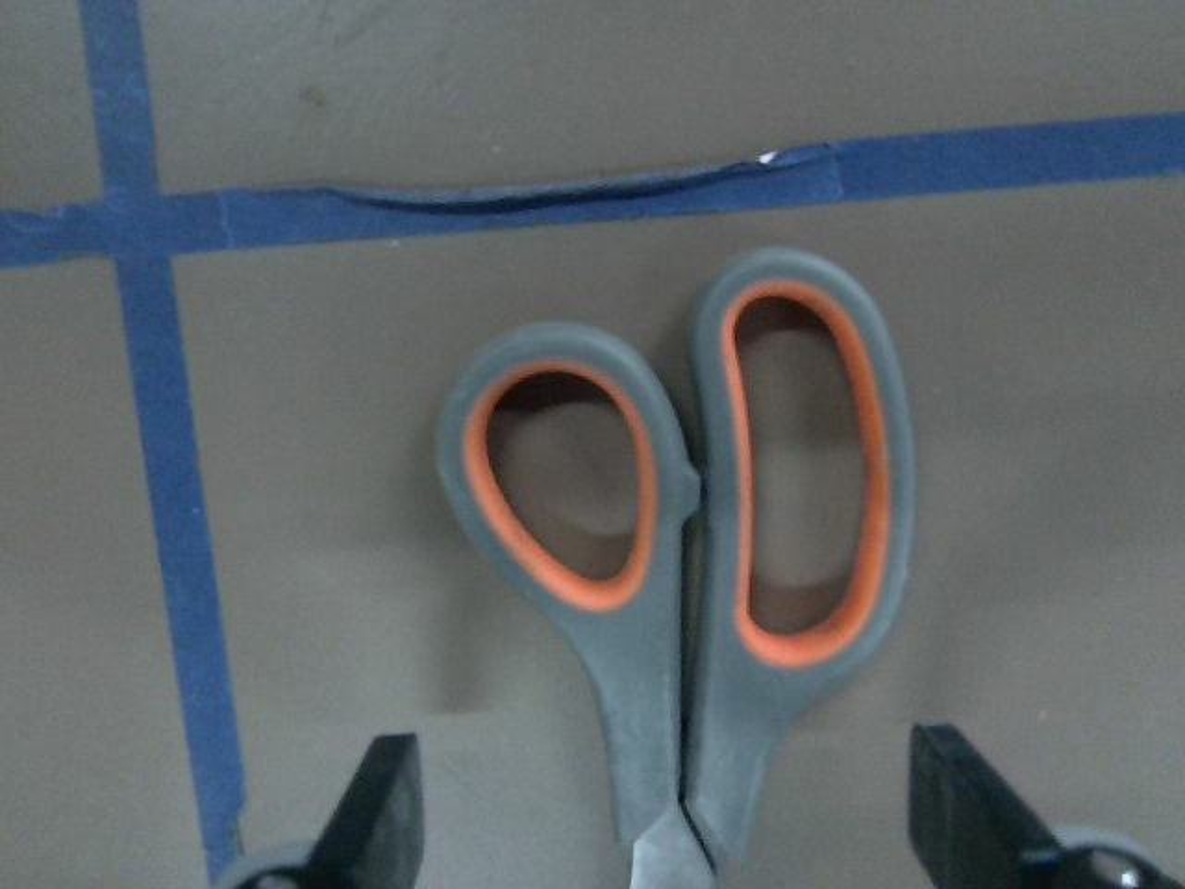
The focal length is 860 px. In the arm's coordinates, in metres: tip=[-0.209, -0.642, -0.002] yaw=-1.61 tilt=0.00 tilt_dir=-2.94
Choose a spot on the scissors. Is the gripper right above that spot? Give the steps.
Scissors: pixel (658, 686)
Where the gripper would land: (660, 756)
Offset right in the picture ≈ -0.001 m
Offset up in the picture ≈ 0.018 m
Picture right, in the arm's axes = (cos(yaw), sin(yaw)) = (cos(-1.61), sin(-1.61)) = (-0.039, -0.999)
Picture up, in the arm's axes = (-sin(yaw), cos(yaw)) = (0.999, -0.039)
Move = offset right × picture right + offset up × picture up = -0.001 × (-0.039, -0.999) + 0.018 × (0.999, -0.039) = (0.018, 0.000) m
New position = tip + move = (-0.209, -0.642) + (0.018, 0.000) = (-0.191, -0.642) m
Length of the move = √(0.018² + 0.000²) = 0.018 m
Lined up (within 0.02 m)? 0.018 < 0.02, so yes
